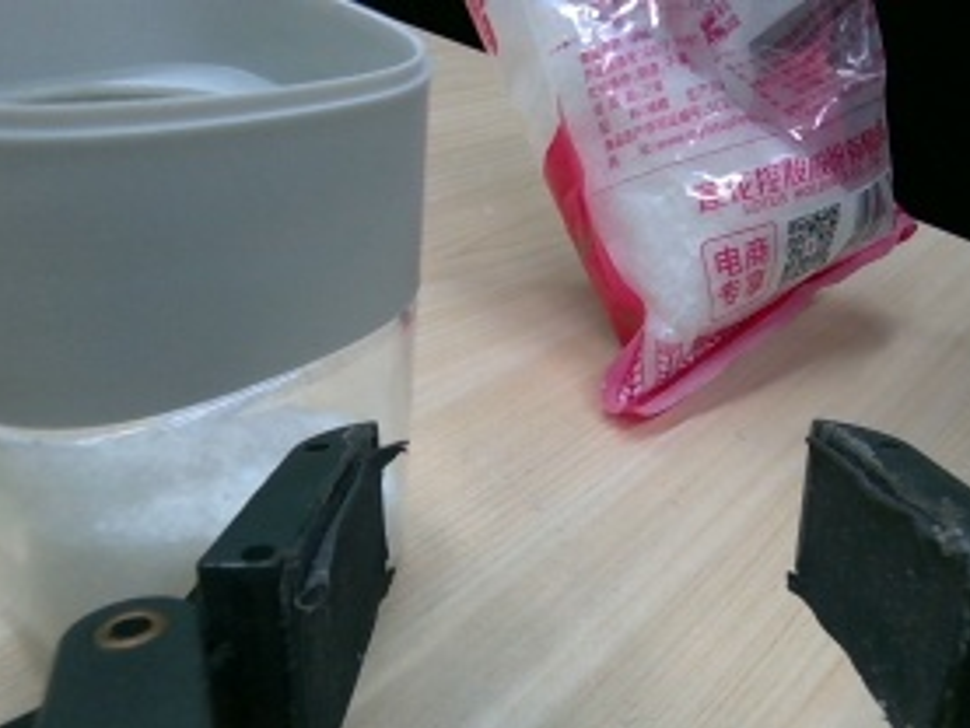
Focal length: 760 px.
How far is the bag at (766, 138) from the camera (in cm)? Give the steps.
Real size ≈ 10.9 cm
Opposite edges: (562, 208), (883, 99)
Size in pixels = sqrt((883 - 562)^2 + (208 - 99)^2) = 339 px
Depth = focal length * real size / size in pixels = 760 * 10.9 / 339 = 24.4 cm
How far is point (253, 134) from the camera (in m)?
0.08
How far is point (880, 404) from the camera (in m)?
0.25
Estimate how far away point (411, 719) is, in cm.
14.0
